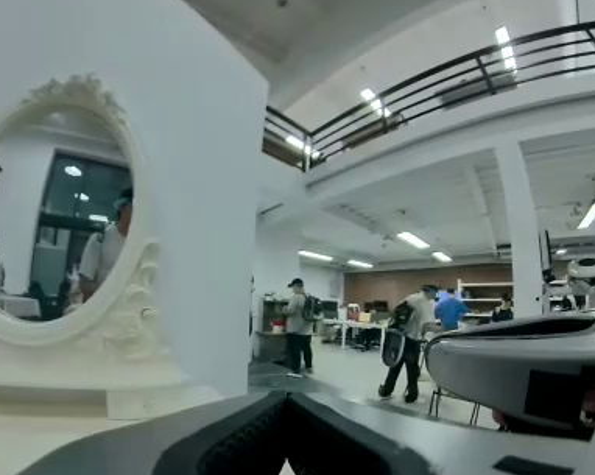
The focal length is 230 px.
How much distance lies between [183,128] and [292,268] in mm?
3797

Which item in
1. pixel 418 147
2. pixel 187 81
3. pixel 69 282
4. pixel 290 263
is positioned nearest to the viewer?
pixel 69 282

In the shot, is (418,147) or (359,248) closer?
(418,147)

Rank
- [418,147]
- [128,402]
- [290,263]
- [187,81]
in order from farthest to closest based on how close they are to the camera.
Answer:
1. [290,263]
2. [418,147]
3. [187,81]
4. [128,402]

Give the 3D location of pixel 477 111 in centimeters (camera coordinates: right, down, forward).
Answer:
(154.8, -114.3, 170.7)

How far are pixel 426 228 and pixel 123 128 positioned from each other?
439.3 centimetres

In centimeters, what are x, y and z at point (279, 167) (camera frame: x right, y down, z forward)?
(-21.5, -87.3, 290.7)

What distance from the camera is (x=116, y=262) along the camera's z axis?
1.608 feet

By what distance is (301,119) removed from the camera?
456.4 cm

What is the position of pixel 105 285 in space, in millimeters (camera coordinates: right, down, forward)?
(-458, 101, 452)

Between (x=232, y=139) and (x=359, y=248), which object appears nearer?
(x=232, y=139)

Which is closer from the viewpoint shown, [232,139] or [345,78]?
[232,139]

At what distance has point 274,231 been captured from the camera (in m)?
4.250

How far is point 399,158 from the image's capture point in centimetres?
226.6

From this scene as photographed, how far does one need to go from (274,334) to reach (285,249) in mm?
1542

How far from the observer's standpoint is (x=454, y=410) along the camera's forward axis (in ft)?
5.702

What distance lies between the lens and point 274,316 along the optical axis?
3.722m

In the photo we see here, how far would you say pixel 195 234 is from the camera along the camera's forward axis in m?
0.680

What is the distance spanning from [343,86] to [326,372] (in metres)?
4.690

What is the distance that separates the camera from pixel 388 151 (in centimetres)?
233.6

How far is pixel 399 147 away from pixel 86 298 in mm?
2590

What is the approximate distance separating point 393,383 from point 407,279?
2.815m

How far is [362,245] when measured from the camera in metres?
4.637
